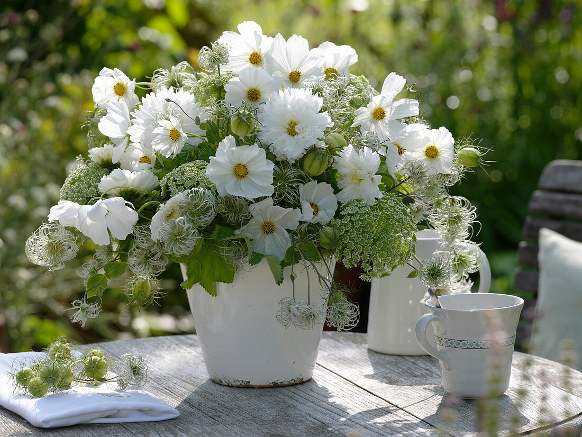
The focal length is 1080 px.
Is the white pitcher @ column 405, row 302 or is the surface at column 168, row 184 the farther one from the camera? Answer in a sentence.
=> Between the white pitcher @ column 405, row 302 and the surface at column 168, row 184, the one lying at greater depth is the white pitcher @ column 405, row 302.
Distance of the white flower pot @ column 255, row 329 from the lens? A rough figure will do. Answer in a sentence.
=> The white flower pot @ column 255, row 329 lies at roughly 1078 mm from the camera.
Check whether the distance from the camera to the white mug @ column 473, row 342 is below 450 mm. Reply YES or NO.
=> NO
